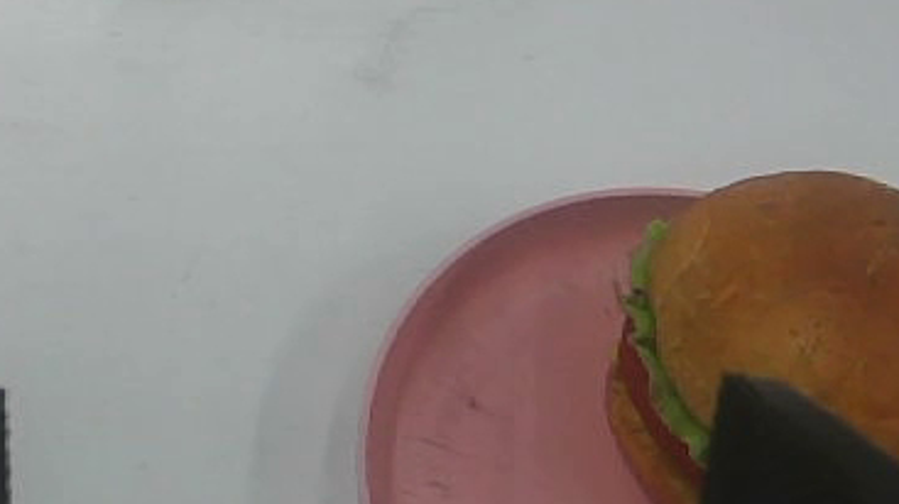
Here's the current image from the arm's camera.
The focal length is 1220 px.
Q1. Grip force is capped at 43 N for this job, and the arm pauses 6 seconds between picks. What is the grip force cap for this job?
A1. 43 N

Q2. In this wrist-cam shot, is the pink plate at (x=505, y=497) on the left or the right side of the fingers?
A2. right

Q3. How far to the left or right of where the gripper is pointing is the burger at (x=834, y=348)? Measure in meters.
A3. right by 0.125 m

Q4. Distance from the jaw tips to the pink plate at (x=505, y=497) along the approach axis? Measure in meters.
A4. 0.217 m

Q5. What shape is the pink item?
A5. Round, with a raised rim

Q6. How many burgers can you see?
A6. There is one burger.

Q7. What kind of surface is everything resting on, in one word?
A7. Table

